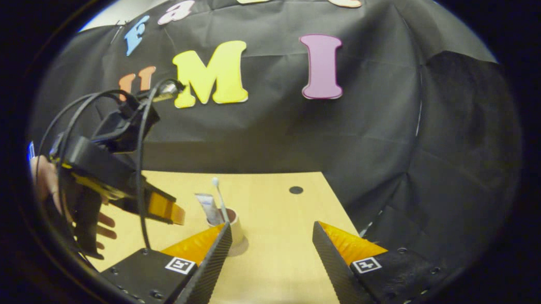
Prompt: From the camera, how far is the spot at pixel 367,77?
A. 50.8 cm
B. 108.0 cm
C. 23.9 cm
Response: A.

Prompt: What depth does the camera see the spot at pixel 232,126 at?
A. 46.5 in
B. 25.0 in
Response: B.

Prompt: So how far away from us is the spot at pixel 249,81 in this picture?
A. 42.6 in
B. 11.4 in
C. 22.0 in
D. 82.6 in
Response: C.

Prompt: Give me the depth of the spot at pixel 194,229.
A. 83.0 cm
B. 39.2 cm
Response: B.

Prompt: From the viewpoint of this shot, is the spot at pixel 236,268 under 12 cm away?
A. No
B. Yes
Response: A.

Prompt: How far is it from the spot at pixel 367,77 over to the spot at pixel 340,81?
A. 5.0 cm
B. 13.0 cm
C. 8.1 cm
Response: B.

